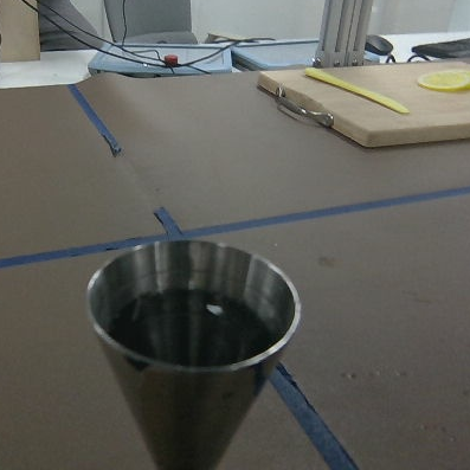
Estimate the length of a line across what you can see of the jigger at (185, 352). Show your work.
Physical span ≈ 5.4 cm
Edge pixels: (118, 383), (299, 301)
Span in the image = √((299 - 118)² + (383 - 301)²) = 199 px
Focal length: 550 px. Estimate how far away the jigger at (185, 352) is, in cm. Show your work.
Depth = focal length · physical span / span in the image = 550 · 5.4 / 199 = 14.9 cm
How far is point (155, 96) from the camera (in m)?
0.671
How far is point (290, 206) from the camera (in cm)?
41.7
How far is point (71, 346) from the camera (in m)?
0.277
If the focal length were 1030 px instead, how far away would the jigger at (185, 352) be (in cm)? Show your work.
Depth = focal length · physical span / span in the image = 1030 · 5.4 / 199 = 27.9 cm
